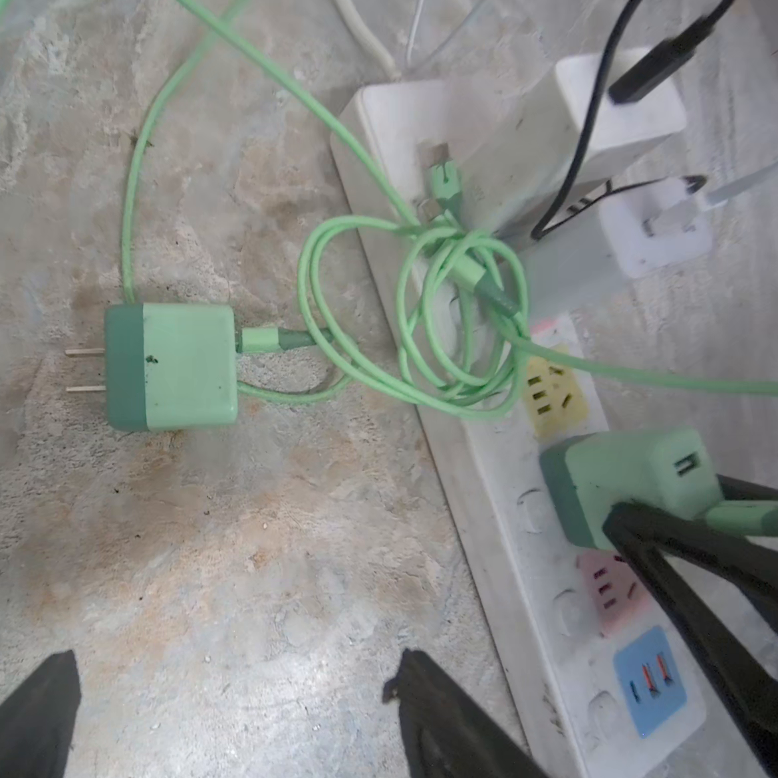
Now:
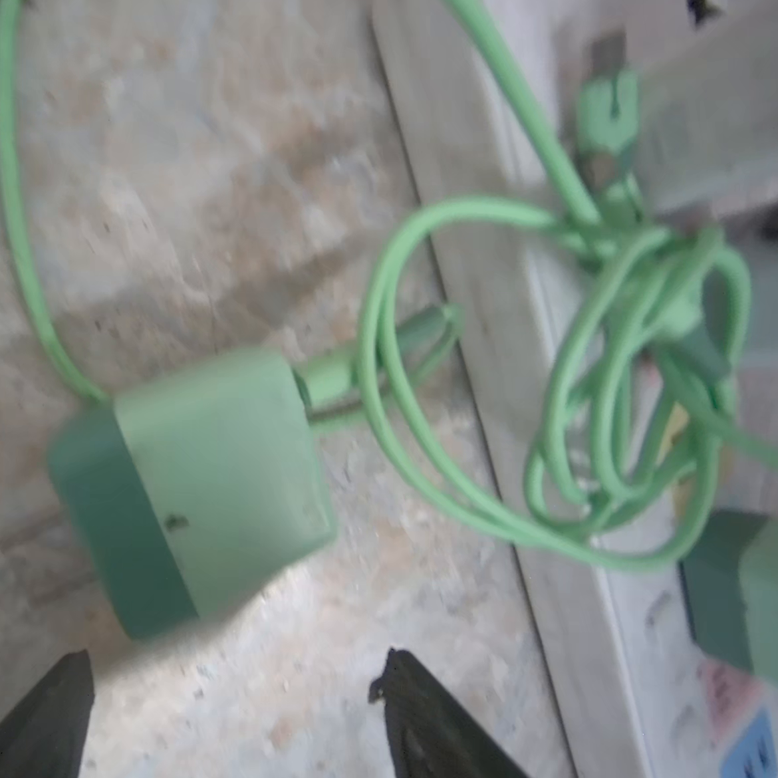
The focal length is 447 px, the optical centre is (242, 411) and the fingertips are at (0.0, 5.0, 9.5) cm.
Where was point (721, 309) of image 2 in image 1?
[511, 278]
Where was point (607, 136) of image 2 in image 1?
[443, 193]
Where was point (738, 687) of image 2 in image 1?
[623, 593]
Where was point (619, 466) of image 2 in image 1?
[452, 358]
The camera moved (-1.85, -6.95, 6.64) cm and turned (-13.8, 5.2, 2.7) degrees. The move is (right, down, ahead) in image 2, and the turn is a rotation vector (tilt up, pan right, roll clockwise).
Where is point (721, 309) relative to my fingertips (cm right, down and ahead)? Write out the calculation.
In image 1: (511, 278)
Lens distortion: small
Without the rotation = (511, 278) rotated by (13.8, -5.2, -2.7) degrees = (475, 147)
Shift in x = 475 − 721 = -246 px
Pixels from centre = 475 − 242 = 233 px
Depth = (focal length × move right − pixels from centre × move ahead) / shift = (447 × (-1.85) − 233 × 6.64) / (-246) = (-826.95 − 1547.12) / (-246) = -2374.07 / (-246) = 9.7 cm
Right of the camera = (x − centre x) × depth / focal length = (721 − 242) × 9.7 / 447 = 10.4 cm
Down from the camera = (y − centre y) × depth / focal length = (309 − 411) × 9.7 / 447 = -2.2 cm
Offset = (right, down, depth) − fingertips = (10.4, -2.2, 9.7) − (0.0, 5.0, 9.5) = (10.4, -7.2, 0.2) cm
Between the fingers? no
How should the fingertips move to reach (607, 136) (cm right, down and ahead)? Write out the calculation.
In image 1: (443, 193)
Lens distortion: small
Without the rotation = (443, 193) rotated by (13.8, -5.2, -2.7) degrees = (410, 41)
Shift in x = 410 − 607 = -197 px
Pixels from centre = 410 − 242 = 168 px
Depth = (focal length × move right − pixels from centre × move ahead) / shift = (447 × (-1.85) − 168 × 6.64) / (-197) = (-826.95 − 1115.52) / (-197) = -1942.47 / (-197) = 9.9 cm
Right of the camera ≈ 8.1 cm
Down from the camera ≈ -5.7 cm
Offset = (right, down, depth) − fingertips = (8.1, -5.7, 9.9) − (0.0, 5.0, 9.5) = (8.1, -10.7, 0.4) cm
Between the fingers? no
